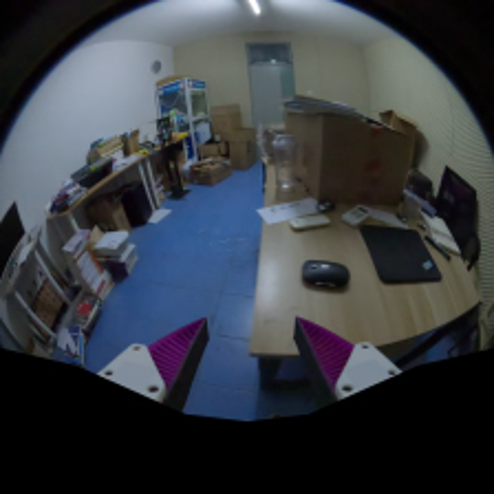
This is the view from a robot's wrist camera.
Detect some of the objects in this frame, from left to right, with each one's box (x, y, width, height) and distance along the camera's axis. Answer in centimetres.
- large cardboard box: [86, 194, 46, 38], 157.8 cm
- stack of books: [95, 232, 44, 46], 132.4 cm
- white paper sheet: [148, 210, 24, 13], 218.8 cm
- large cardboard box: [190, 159, 42, 26], 258.5 cm
- large cardboard box: [210, 104, 33, 37], 274.5 cm
- large cardboard box: [225, 128, 31, 42], 292.9 cm
- white paper sheet: [258, 198, 60, 27], 57.8 cm
- clear plastic jar: [273, 135, 25, 55], 58.9 cm
- large cardboard box: [284, 110, 126, 95], 51.6 cm
- black computer mouse: [302, 260, 49, 29], 36.1 cm
- white calculator: [342, 205, 28, 22], 52.1 cm
- black mouse pad: [359, 225, 82, 57], 39.6 cm
- white paper sheet: [366, 205, 42, 24], 54.8 cm

